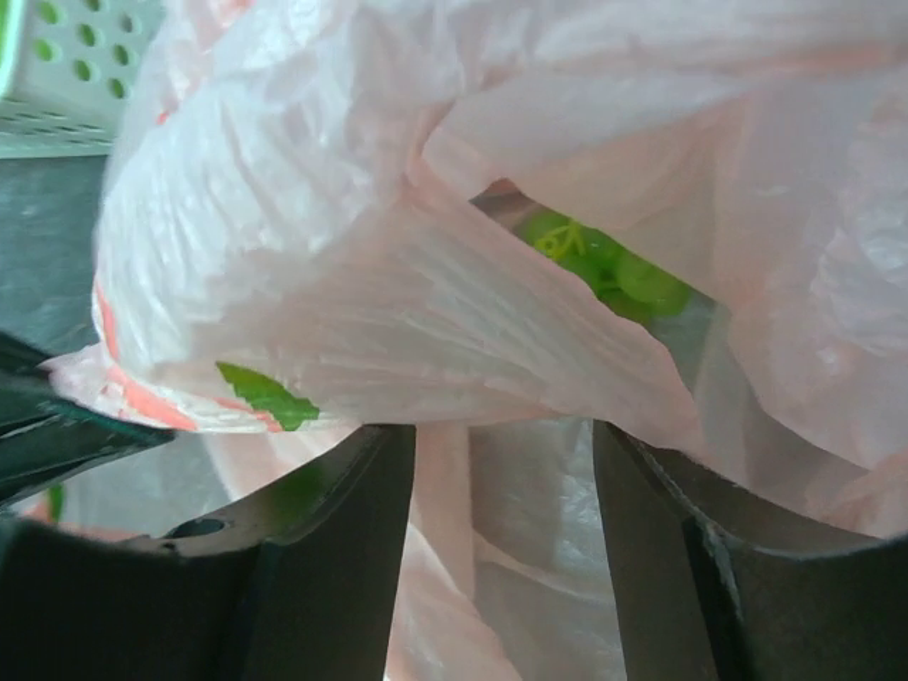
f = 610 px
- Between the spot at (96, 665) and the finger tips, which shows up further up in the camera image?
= The finger tips.
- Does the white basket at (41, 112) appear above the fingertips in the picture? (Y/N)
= Y.
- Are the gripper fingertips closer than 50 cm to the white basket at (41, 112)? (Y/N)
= Y.
